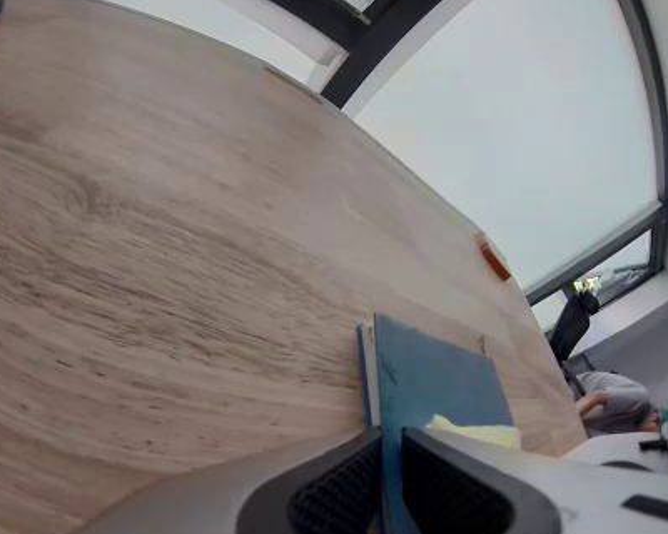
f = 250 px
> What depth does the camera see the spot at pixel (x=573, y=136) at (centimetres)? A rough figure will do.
70 cm
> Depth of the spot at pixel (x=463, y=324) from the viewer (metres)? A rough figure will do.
0.22 m
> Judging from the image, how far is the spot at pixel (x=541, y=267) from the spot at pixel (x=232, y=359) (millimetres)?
1691 mm
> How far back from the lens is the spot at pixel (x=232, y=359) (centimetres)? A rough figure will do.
10 cm
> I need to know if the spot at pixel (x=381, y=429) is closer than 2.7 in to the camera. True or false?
False
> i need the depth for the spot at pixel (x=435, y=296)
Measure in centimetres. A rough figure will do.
22 cm
